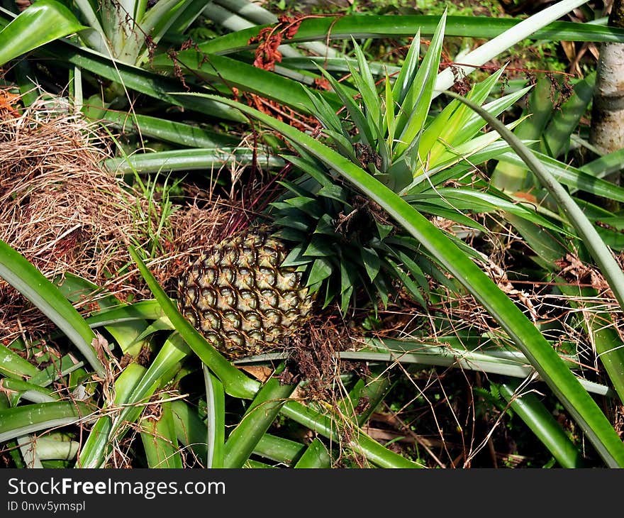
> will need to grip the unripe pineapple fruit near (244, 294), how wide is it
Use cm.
12.6cm.
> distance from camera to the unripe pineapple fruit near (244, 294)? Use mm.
892mm.
